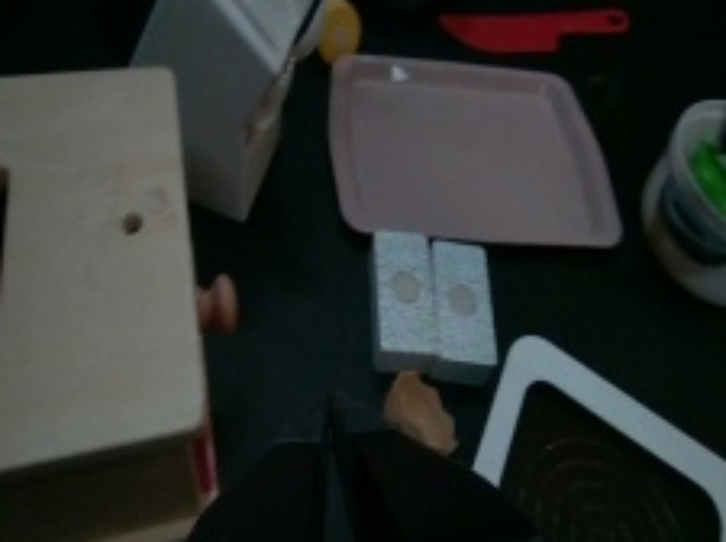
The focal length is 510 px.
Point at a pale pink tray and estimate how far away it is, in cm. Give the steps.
Pixel: (433, 146)
Edges: (330, 140), (600, 164)
Apparent size = sqrt((600 - 330)^2 + (164 - 140)^2) = 271 px
Physical size: about 22.0 cm
Distance from the camera = focal length * physical size / apparent size = 510 * 22.0 / 271 = 41.4 cm
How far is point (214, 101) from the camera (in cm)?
29.3
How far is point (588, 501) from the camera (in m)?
0.27
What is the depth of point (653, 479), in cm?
27.5
